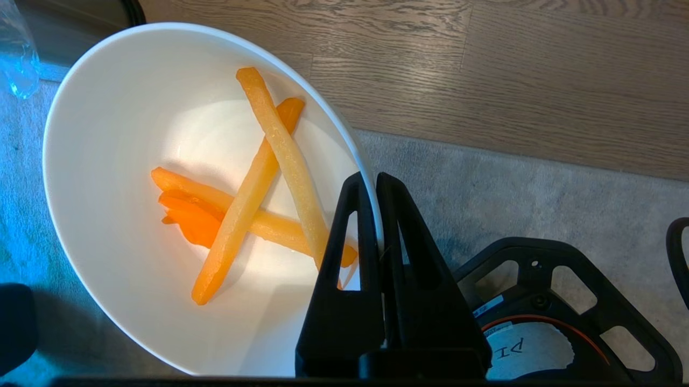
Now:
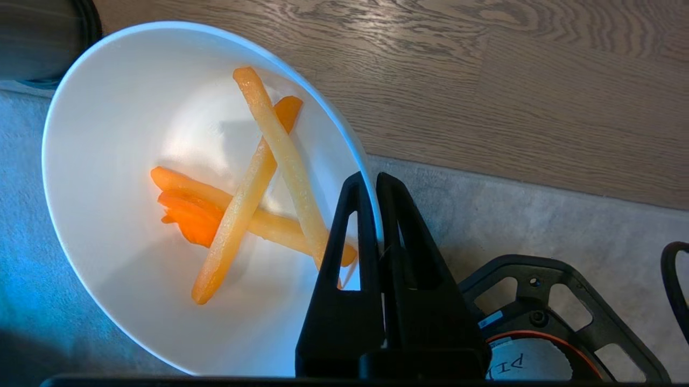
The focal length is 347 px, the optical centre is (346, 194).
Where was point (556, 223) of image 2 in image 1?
[566, 202]
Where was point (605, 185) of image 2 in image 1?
[620, 158]
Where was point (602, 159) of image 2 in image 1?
[611, 129]
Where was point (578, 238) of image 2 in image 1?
[596, 221]
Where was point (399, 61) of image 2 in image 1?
[386, 40]
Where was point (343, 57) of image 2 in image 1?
[335, 40]
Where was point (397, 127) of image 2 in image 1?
[387, 102]
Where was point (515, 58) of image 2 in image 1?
[499, 29]
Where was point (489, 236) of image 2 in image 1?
[491, 215]
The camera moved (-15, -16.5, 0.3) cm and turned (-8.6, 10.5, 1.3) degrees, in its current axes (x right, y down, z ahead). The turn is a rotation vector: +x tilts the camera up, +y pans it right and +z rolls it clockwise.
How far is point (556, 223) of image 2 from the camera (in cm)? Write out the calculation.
Match in image 1: (566, 202)
Lens distortion: small
Corrected for the turn = (566, 202) rotated by (8.6, -10.5, -1.3) degrees = (486, 147)
Disparity in y = 147 - 223 = -76 px
Pixels from centre = 147 - 194 = -47 px
Depth = (focal length * move down - pixels from centre * move ahead) / disparity = (347 * (-16.5) - (-47) * 0.3) / (-76) = (-5725.5 - (-14.1)) / (-76) = -5711.4 / (-76) = 75.1 cm
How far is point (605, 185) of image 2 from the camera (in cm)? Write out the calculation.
Match in image 1: (620, 158)
Lens distortion: small
Corrected for the turn = (620, 158) rotated by (8.6, -10.5, -1.3) degrees = (533, 106)
Disparity in y = 106 - 185 = -79 px
Pixels from centre = 106 - 194 = -88 px
Depth = (focal length * move down - pixels from centre * move ahead) / disparity = (347 * (-16.5) - (-88) * 0.3) / (-79) = (-5725.5 - (-26.4)) / (-79) = -5699.1 / (-79) = 72.1 cm
